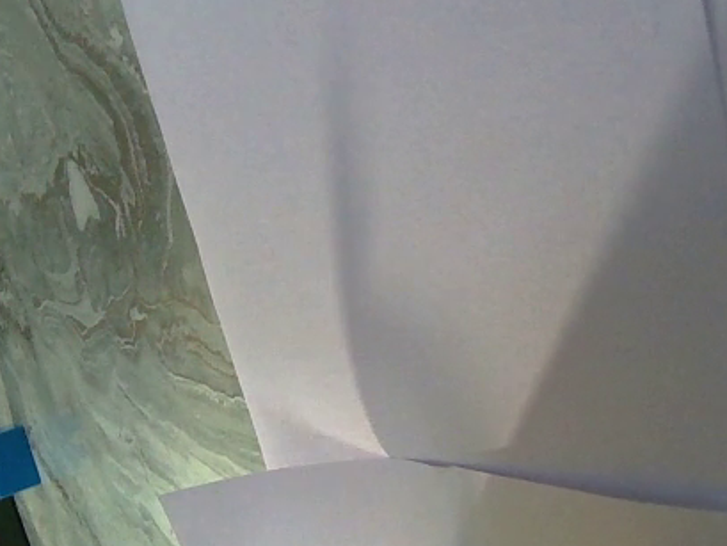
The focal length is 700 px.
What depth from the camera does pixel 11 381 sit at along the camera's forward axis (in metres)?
0.365

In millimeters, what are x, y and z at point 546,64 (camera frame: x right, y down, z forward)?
(17, -19, 64)

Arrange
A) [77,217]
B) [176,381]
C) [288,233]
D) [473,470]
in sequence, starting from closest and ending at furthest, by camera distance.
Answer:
[473,470]
[288,233]
[176,381]
[77,217]

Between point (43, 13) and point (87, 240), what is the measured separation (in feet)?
0.182

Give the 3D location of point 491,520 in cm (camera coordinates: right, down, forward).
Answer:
(1.6, 3.1, 8.3)

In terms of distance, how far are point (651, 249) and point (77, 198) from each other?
0.169 meters

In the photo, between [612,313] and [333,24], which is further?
[333,24]

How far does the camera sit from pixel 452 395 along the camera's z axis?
85 millimetres

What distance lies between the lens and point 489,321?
77 millimetres

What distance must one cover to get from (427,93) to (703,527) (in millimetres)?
52

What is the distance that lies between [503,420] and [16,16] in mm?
181

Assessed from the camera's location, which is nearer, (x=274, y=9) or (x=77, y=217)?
(x=274, y=9)

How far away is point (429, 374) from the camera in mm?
87

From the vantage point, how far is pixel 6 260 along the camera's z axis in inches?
11.53

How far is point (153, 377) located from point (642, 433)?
0.459 ft

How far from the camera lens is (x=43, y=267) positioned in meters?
0.245

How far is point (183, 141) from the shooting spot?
131 mm

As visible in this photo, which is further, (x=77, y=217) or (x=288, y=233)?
(x=77, y=217)

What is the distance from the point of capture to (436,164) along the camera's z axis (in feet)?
0.258

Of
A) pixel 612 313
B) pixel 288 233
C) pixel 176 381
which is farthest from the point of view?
pixel 176 381

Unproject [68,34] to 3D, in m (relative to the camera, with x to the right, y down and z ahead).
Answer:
(-0.065, -0.053, 0.169)

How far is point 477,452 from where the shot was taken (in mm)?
83

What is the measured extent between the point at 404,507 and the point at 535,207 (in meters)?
0.051
